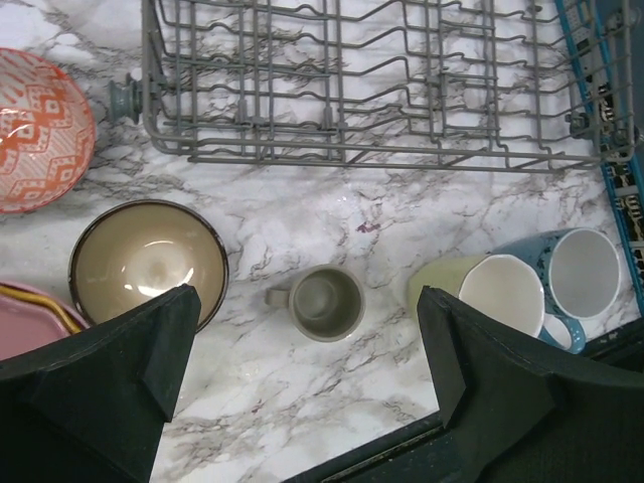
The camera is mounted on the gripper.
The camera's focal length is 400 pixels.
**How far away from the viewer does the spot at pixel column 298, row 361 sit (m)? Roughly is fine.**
Somewhere near 0.38 m.

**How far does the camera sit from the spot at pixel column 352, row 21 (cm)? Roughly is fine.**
Depth: 41 cm.

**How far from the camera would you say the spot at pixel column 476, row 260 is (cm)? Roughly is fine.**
Around 32 cm.

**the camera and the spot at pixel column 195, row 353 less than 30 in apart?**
yes

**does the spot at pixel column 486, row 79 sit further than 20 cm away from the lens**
yes

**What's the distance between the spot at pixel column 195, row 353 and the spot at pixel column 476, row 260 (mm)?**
I get 259 mm.

